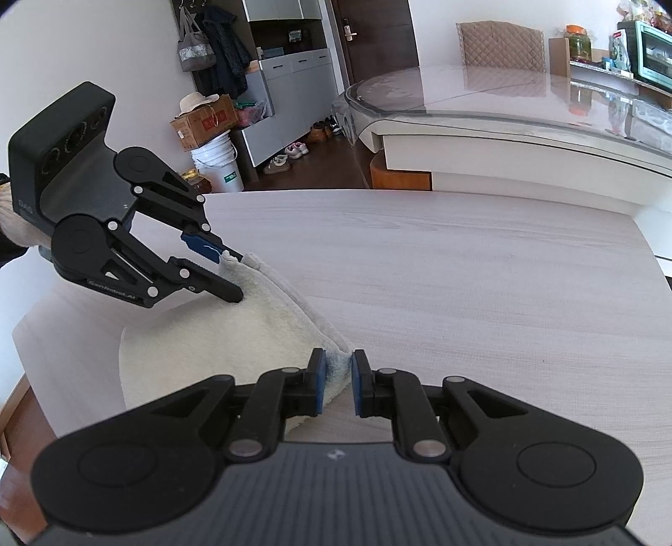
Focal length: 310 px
[request] How much farther into the scene does the surface at (296, 102) lie than the surface at (406, 260)?
[reply] approx. 214.3 centimetres
[request] At what distance from the camera does the surface at (369, 392) appear?
[reply] approx. 9.4 centimetres
[request] camera to the surface at (170, 334) distance pls
[reply] approx. 20.2 centimetres
[request] For the surface at (314, 175) and the surface at (392, 268), how much farther from the camera is the first?
[reply] approx. 185.1 centimetres
